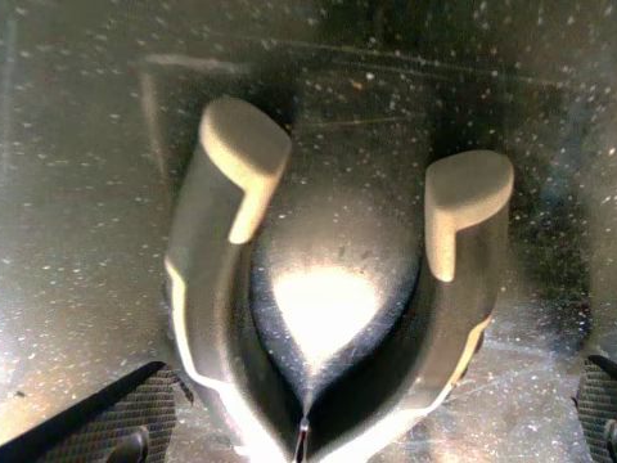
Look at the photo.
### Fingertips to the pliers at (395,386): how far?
~0.4 in

